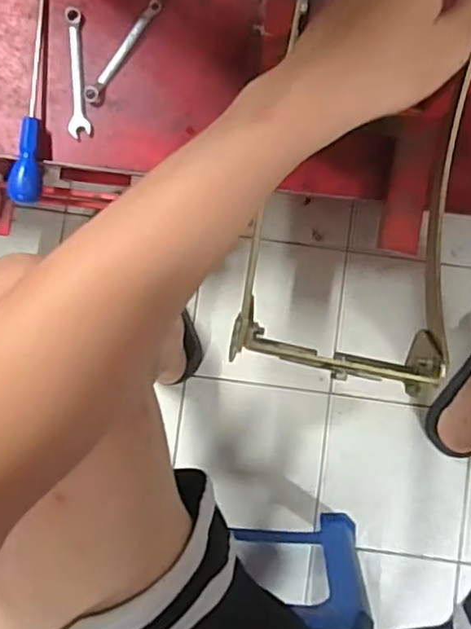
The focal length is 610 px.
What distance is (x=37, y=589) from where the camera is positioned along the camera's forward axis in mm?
361

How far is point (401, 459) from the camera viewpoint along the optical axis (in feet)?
2.819

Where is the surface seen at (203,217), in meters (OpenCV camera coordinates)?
(-0.014, -0.043, 0.259)

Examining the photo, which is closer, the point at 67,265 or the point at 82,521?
the point at 67,265

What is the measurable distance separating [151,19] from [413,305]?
19.62 inches

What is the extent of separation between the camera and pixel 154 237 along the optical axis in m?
0.257

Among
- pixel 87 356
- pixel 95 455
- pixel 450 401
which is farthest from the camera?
pixel 450 401

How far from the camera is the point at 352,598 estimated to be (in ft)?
2.213

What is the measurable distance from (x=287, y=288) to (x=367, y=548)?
0.363 m

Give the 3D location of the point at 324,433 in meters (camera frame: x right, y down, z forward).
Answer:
(0.122, 0.158, 0.861)

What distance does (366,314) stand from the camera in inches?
33.22

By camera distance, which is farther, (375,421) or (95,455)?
(375,421)

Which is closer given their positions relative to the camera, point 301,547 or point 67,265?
point 67,265

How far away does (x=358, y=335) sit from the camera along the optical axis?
0.842 meters

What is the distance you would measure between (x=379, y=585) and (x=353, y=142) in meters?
0.585

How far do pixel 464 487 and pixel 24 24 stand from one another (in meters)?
0.811

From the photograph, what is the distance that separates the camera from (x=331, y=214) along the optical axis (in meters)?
0.855

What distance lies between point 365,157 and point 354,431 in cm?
38.1

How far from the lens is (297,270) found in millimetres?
849

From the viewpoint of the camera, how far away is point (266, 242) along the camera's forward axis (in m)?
0.841

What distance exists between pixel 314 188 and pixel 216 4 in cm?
24.0

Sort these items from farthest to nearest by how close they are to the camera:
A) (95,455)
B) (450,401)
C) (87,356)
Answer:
1. (450,401)
2. (95,455)
3. (87,356)

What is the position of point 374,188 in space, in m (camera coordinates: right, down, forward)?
(0.158, -0.146, 0.680)
